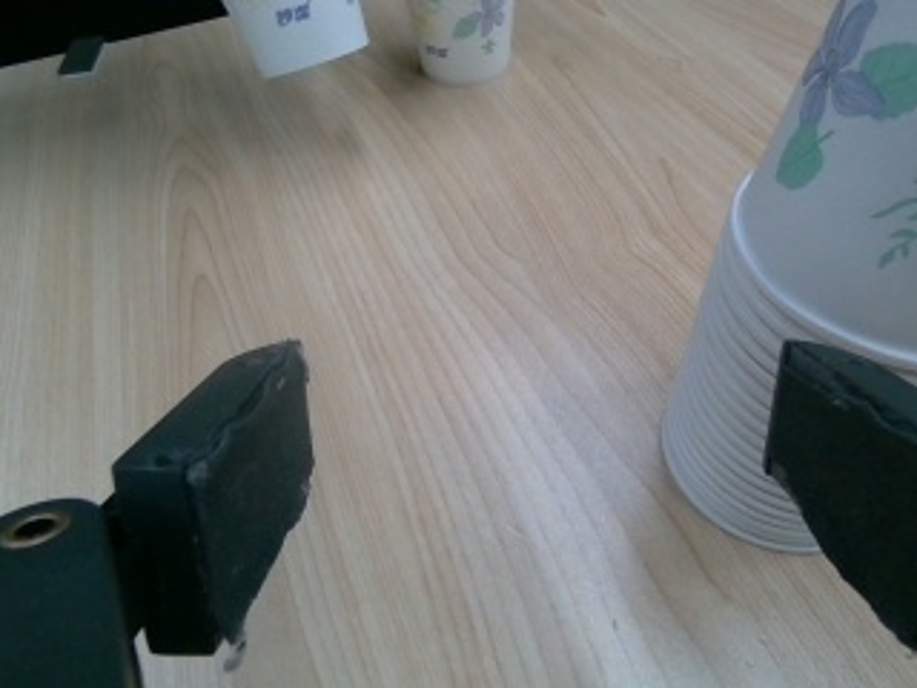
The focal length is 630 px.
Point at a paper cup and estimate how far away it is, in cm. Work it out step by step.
Pixel: (299, 32)
Opposite edges: (245, 38), (365, 38)
Apparent size = 365 - 245 = 120 px
Actual size: about 5.4 cm
Distance from the camera = focal length * actual size / apparent size = 630 * 5.4 / 120 = 28.4 cm
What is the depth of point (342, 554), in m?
0.195
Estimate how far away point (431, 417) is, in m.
0.225
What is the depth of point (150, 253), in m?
0.288
